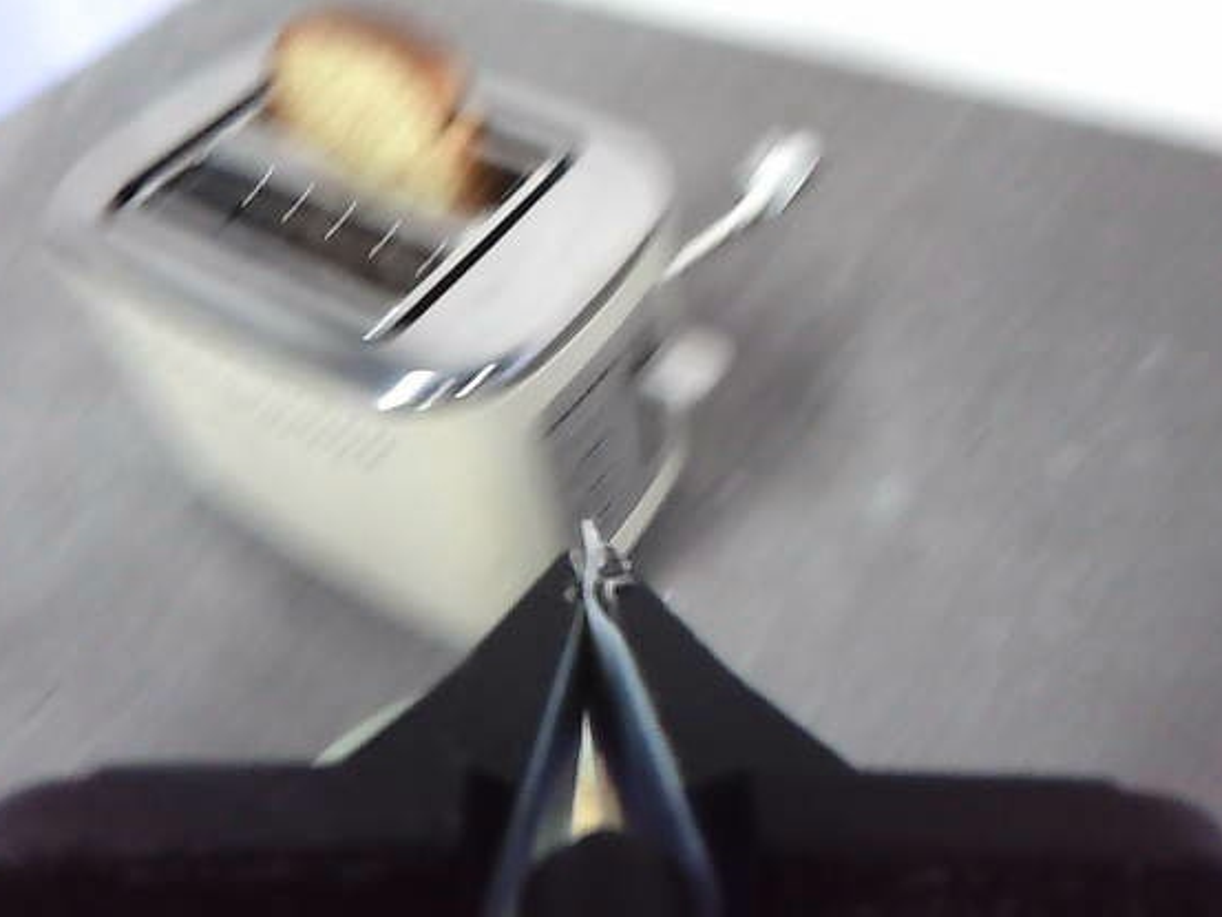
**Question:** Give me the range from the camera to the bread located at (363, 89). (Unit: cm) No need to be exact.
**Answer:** 40 centimetres

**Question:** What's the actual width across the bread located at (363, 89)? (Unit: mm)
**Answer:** 66 millimetres

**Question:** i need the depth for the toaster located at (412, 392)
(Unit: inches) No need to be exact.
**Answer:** 13 inches

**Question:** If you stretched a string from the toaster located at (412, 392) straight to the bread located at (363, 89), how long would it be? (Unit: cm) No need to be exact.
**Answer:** 14 centimetres

